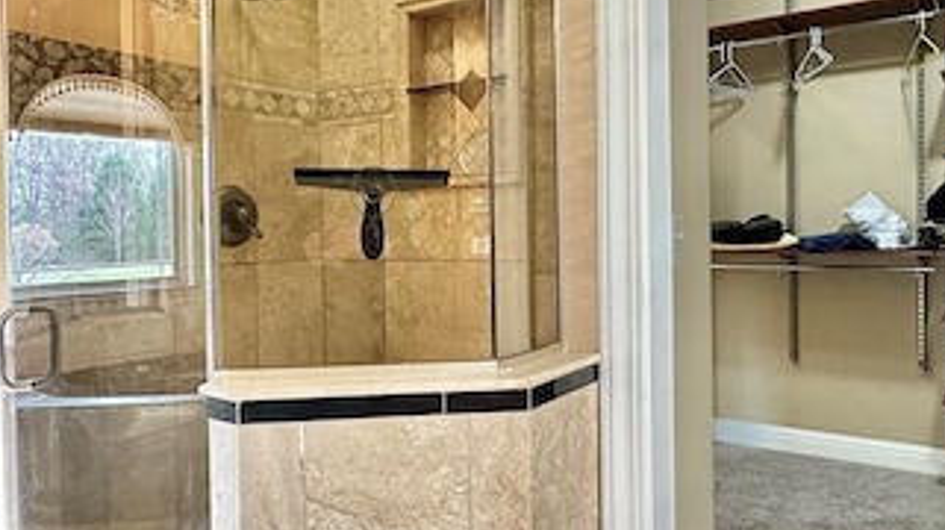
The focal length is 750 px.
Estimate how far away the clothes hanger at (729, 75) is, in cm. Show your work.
Edges: (729, 42), (729, 100)
Physical size ≈ 28.6 cm
Size in the image = 100 − 42 = 58 px
Depth = focal length × physical size / size in the image = 750 × 28.6 / 58 = 369.8 cm
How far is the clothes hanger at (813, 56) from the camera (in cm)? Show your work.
Edges: (819, 26), (799, 87)
Physical size ≈ 29.7 cm
Size in the image = √((819 − 799)² + (87 − 26)²) = 64 px
Depth = focal length × physical size / size in the image = 750 × 29.7 / 64 = 348.0 cm
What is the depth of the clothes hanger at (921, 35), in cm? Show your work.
Edges: (922, 10), (922, 65)
Physical size ≈ 23.7 cm
Size in the image = 65 − 10 = 55 px
Depth = focal length × physical size / size in the image = 750 × 23.7 / 55 = 323.2 cm
